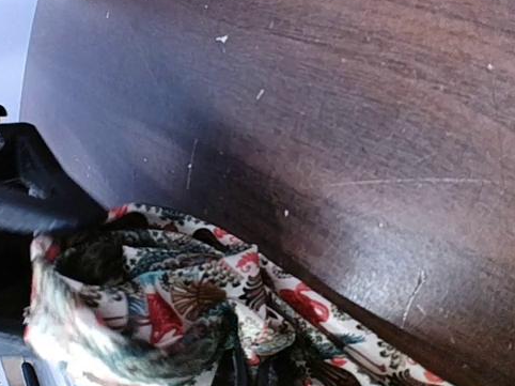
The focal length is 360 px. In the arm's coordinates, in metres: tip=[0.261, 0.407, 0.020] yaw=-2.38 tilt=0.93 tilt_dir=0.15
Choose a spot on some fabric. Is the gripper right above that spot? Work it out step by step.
Fabric: at (141, 299)
Where the gripper would land: (253, 364)
Offset right in the image: about -0.005 m
Offset up in the image: about 0.024 m
Image right, in the arm's axes = (cos(yaw), sin(yaw)) = (cos(-2.38), sin(-2.38)) = (-0.724, -0.690)
Image up, in the arm's axes = (-sin(yaw), cos(yaw)) = (0.690, -0.724)
Move = offset right * image right + offset up * image up = -0.005 * (-0.724, -0.690) + 0.024 * (0.690, -0.724) = (0.020, -0.014) m
Goal = tip + move = (0.261, 0.407) + (0.020, -0.014) = (0.281, 0.393) m
Length of the move = sqrt(0.020^2 + (-0.014)^2) = 0.024 m
Lined up (within 0.02 m)? 0.024 >= 0.02, so no
